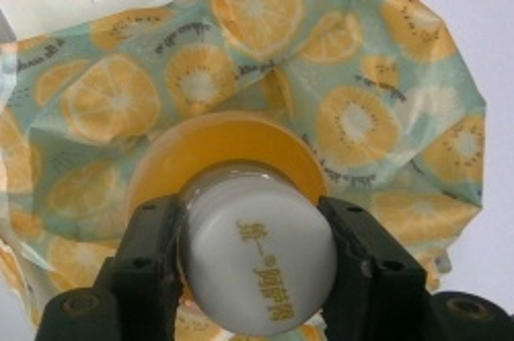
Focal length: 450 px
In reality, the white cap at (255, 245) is 3.2 centimeters wide.
